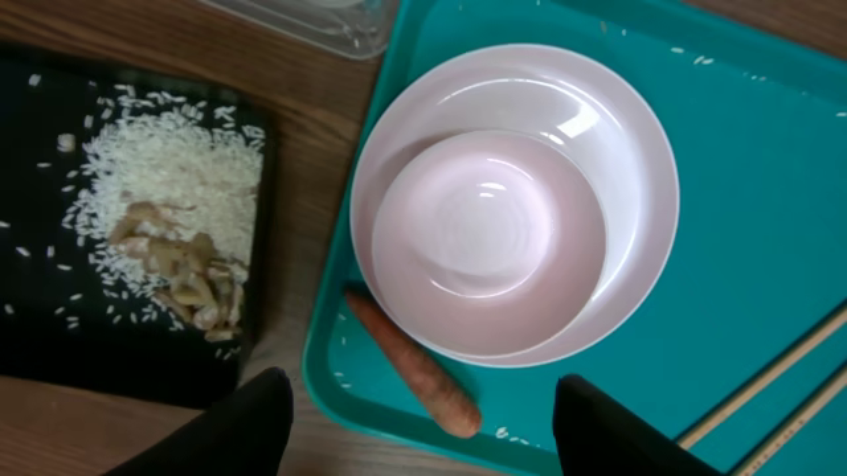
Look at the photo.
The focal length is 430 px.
Tell me the x, y and z of the carrot as seen from the camera, in meters, with x right, y down, z forward. -> 0.018, 0.108, 0.268
